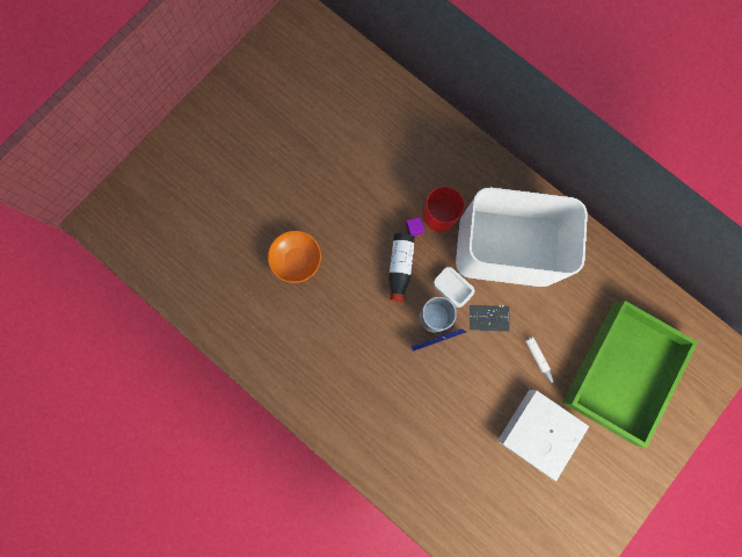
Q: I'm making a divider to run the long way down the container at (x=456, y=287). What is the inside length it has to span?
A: 2.7 in
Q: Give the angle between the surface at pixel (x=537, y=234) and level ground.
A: 0 deg
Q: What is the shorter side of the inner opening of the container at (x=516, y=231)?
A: 5.7 in
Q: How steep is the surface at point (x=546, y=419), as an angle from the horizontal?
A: 0 deg
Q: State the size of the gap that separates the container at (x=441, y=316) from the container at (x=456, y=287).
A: 0.6 in
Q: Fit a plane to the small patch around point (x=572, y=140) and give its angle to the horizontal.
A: 90 deg
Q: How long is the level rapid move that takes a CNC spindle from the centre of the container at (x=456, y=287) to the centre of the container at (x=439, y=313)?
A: 3.0 in
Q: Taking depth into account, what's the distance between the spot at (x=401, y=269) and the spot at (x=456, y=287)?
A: 5.1 in
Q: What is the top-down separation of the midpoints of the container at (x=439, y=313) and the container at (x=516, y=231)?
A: 8.8 in
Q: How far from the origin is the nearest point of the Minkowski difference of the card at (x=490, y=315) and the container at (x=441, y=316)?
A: 1.8 in
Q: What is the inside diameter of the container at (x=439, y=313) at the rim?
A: 2.5 in
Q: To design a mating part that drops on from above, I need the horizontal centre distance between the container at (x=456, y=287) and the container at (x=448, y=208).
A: 6.4 in
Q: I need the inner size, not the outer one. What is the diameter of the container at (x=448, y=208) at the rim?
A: 3.0 in
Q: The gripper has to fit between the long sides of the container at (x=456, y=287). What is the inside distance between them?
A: 1.6 in
